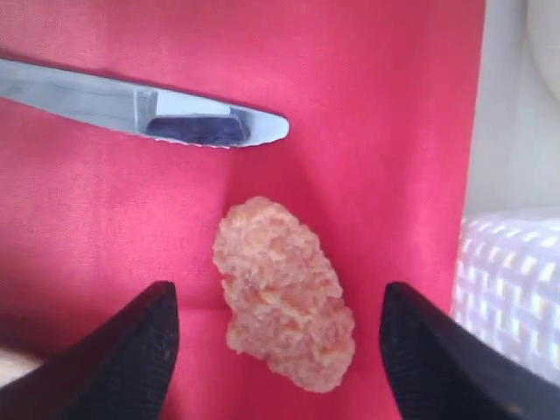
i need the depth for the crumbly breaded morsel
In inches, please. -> 5.3 inches
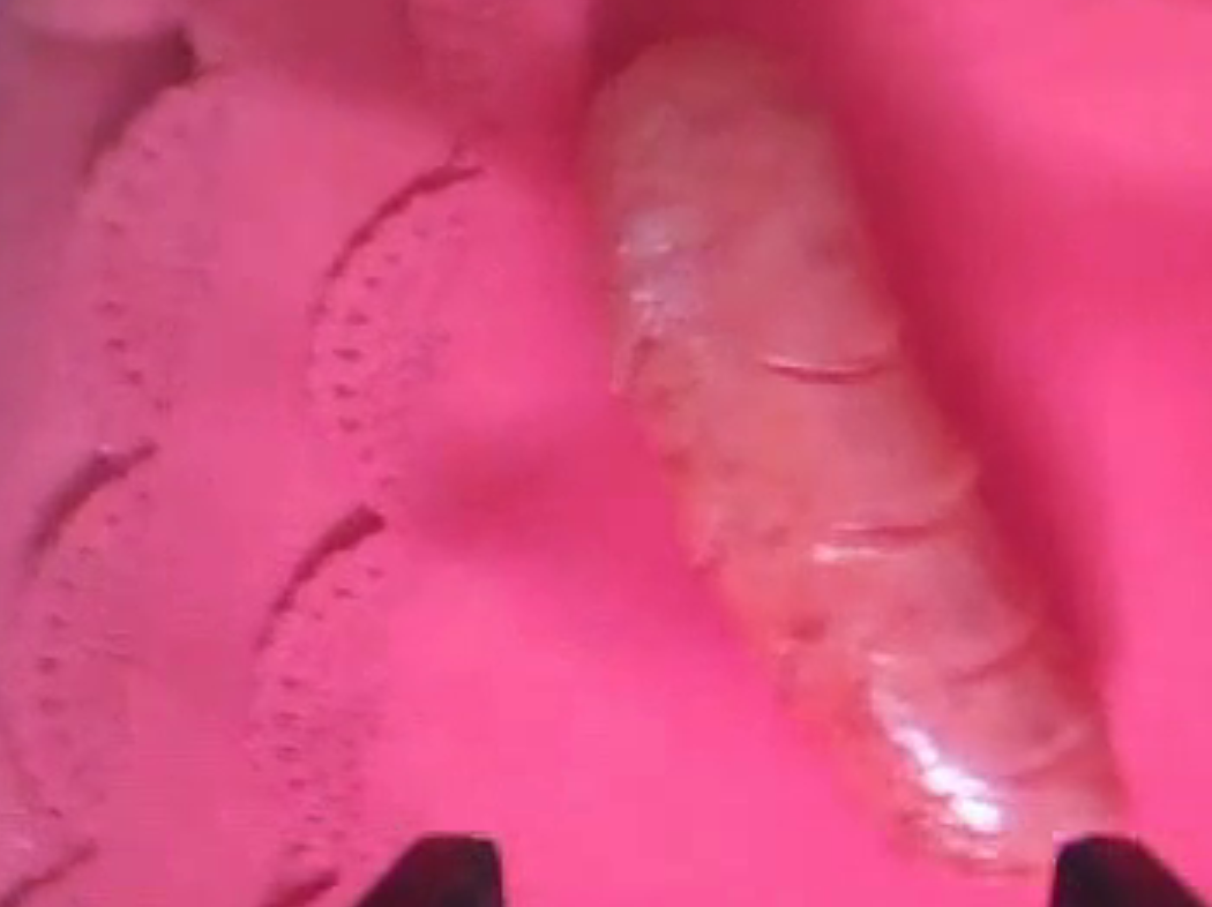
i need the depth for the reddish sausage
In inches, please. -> 6.4 inches
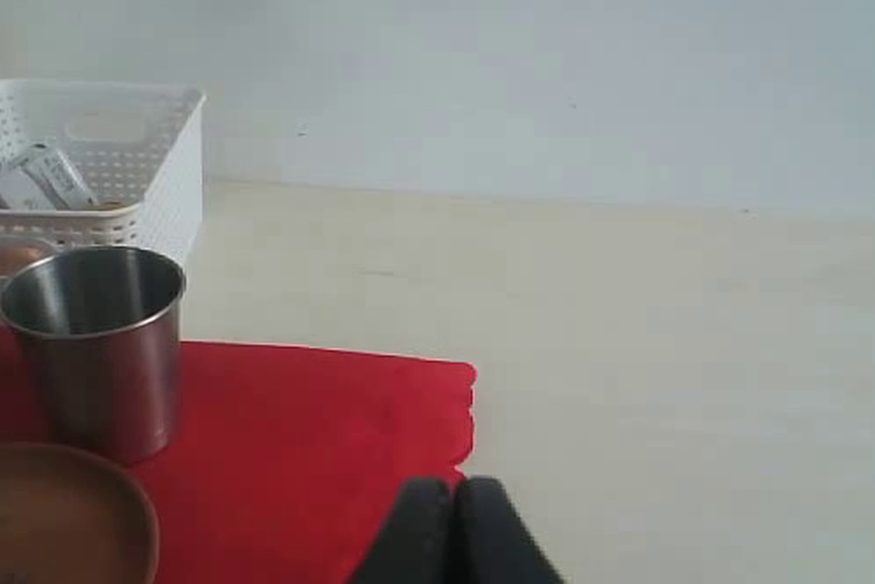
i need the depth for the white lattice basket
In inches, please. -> 19.8 inches
